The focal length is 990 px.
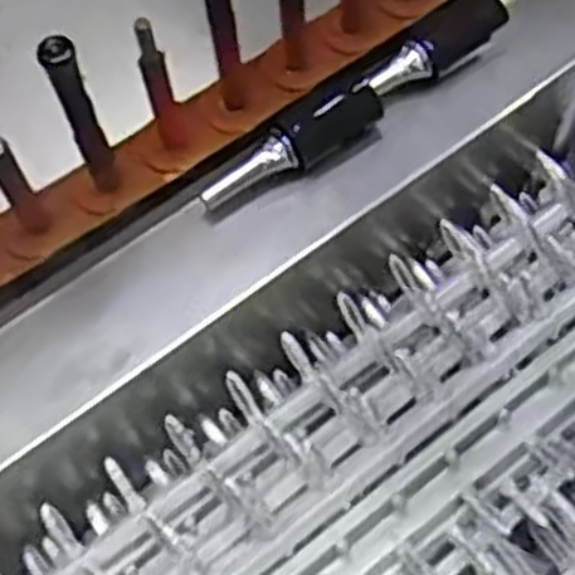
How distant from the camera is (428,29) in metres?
0.66

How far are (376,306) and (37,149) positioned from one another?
0.36 metres

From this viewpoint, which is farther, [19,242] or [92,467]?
[92,467]

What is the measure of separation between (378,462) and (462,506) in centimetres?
5.9

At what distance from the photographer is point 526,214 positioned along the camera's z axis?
0.74 meters

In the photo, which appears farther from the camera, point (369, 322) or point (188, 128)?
point (369, 322)

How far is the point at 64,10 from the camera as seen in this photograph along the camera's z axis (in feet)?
2.70

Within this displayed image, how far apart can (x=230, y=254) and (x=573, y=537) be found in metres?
0.28

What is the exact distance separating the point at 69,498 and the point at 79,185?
0.22 meters

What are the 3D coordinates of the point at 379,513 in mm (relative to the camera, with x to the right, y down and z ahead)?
(59, 143, 664)

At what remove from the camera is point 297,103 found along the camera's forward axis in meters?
0.65

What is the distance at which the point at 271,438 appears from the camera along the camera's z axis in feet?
2.20

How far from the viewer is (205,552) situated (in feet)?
2.15

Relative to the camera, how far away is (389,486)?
669 mm

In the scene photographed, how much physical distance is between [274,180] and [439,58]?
0.469 ft

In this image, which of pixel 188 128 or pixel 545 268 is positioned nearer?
pixel 188 128

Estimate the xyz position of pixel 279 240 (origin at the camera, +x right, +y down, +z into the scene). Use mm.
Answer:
(-5, -33, 682)

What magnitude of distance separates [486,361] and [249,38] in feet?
1.14

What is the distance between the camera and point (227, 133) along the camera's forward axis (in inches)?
25.37

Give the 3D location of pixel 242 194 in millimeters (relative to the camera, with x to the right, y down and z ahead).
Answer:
(-30, -63, 658)

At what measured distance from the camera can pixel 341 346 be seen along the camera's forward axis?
715 millimetres
